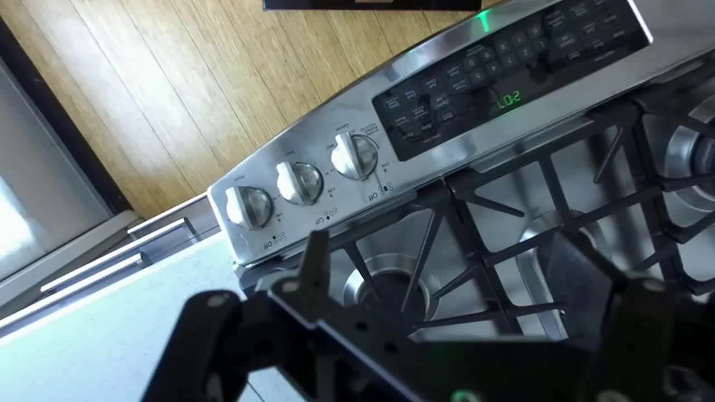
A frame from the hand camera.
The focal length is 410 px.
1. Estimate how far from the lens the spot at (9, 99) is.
4.1 feet.
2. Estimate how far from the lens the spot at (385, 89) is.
1.5 feet.
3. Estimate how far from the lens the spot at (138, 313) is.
1.8 feet.
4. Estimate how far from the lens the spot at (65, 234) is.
4.0 feet.
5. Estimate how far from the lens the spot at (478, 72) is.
1.5 feet.
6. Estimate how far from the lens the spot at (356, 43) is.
4.1 feet.
